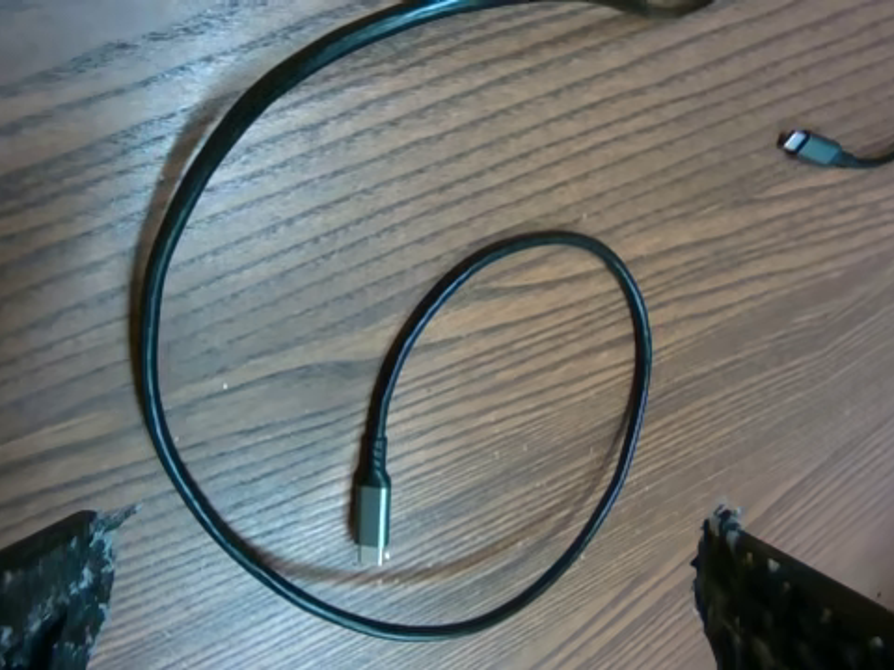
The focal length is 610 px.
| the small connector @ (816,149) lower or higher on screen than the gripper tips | Higher |
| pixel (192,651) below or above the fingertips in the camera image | Below |
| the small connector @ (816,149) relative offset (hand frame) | Right 175mm, up 30mm, forward 198mm |
